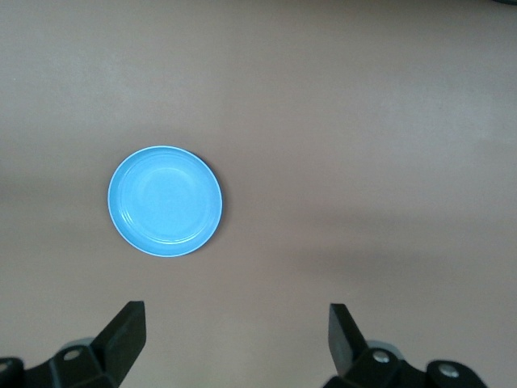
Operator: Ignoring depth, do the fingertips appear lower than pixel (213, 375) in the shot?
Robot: no
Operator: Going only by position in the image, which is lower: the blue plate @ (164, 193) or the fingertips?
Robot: the fingertips
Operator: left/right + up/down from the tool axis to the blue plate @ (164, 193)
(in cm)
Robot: left: 15.9, up: 1.6
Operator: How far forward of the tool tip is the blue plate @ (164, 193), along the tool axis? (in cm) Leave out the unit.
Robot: 40.5
